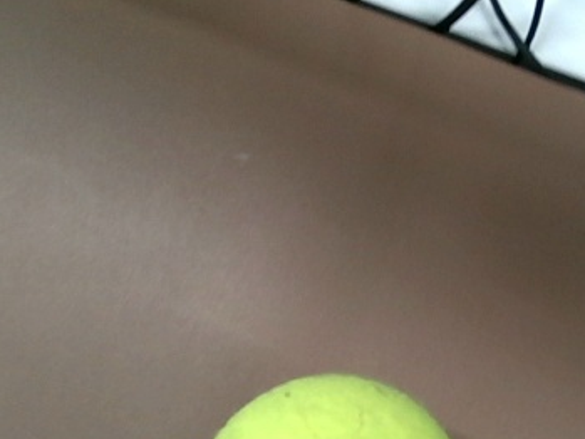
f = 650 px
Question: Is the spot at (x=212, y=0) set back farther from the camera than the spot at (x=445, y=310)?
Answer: yes

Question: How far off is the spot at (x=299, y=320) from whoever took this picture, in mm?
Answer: 254

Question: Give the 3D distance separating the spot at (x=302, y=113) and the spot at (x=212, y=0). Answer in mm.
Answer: 69

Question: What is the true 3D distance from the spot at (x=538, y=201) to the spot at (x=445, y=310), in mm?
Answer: 59

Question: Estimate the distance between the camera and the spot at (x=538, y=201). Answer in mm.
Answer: 251

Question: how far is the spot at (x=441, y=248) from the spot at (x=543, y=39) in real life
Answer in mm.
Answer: 107

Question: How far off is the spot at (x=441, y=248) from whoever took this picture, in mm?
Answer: 253

